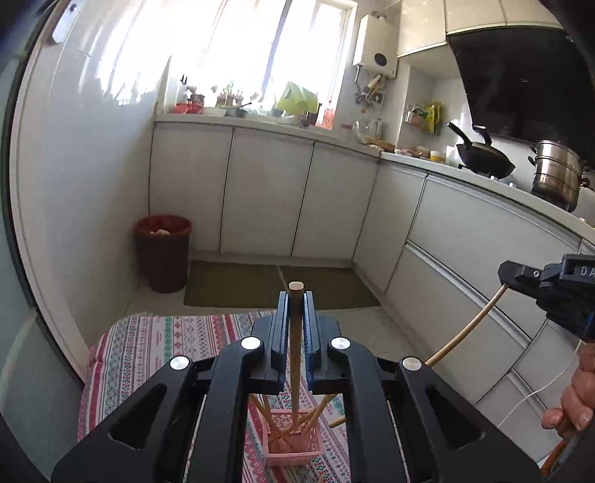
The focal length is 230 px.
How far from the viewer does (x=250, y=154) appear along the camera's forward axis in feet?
3.41

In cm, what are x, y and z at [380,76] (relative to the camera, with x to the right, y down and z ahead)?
(66.4, -133.5, 139.3)

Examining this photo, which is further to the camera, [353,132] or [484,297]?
[353,132]

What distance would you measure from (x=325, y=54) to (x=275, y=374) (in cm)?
207.0

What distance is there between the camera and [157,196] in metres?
0.99

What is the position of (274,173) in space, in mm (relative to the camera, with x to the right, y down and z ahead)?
(-115, -349, 1112)

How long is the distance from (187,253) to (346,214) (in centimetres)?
89.1

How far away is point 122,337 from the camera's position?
0.38 metres

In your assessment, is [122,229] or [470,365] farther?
[122,229]

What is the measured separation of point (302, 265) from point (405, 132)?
121.0 cm

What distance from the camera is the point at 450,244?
0.75 metres

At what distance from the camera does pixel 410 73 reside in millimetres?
1218

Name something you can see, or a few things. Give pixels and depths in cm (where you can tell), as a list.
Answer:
- striped patterned cloth (155, 344): 40.1 cm
- pink basket (294, 443)
- wooden chopstick (296, 335): 12.2 cm
- red bin (163, 253): 85.0 cm

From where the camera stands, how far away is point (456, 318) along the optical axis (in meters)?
0.69

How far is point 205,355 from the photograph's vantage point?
1.383 ft

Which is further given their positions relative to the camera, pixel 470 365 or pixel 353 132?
pixel 353 132

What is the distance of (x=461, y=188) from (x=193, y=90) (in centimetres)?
169.4

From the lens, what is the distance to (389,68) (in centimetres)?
131.1
